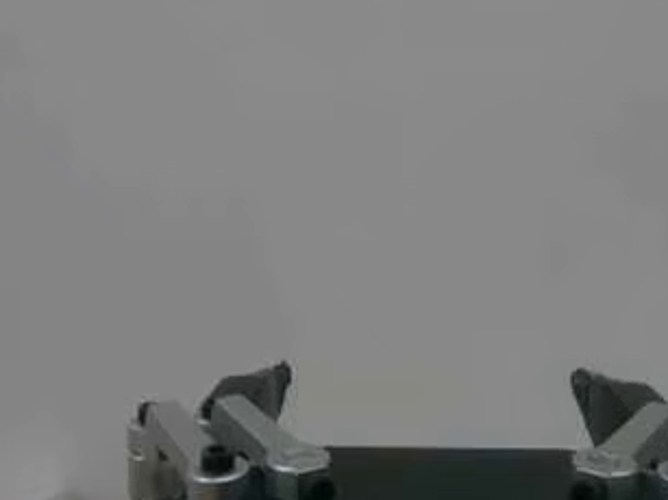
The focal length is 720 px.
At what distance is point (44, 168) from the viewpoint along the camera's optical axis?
26.96 inches

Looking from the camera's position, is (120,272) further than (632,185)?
Yes

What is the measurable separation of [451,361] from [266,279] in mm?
181

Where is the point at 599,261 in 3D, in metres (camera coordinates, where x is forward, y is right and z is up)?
(0.609, 0.232, -0.011)

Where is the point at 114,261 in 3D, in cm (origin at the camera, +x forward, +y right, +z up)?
(67.9, -19.9, -1.0)

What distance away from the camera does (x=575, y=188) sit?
0.609m

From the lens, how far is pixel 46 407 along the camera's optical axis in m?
0.698

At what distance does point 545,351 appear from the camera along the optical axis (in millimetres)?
621

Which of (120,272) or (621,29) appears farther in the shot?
(120,272)

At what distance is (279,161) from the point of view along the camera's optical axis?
64.8 centimetres

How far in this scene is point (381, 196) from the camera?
63.5 cm

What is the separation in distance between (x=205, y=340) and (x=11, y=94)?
29.0 cm

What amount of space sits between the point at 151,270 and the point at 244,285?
88 millimetres

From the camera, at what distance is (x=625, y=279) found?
60.7 centimetres

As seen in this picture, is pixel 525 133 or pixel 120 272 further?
pixel 120 272

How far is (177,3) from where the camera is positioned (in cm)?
65.5

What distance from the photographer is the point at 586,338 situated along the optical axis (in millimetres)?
614

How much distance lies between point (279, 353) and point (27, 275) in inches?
9.73

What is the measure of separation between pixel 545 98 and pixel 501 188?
0.285 ft

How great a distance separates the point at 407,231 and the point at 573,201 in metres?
0.147

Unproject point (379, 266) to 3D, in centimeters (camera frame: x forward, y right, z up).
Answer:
(63.9, 4.2, -1.4)
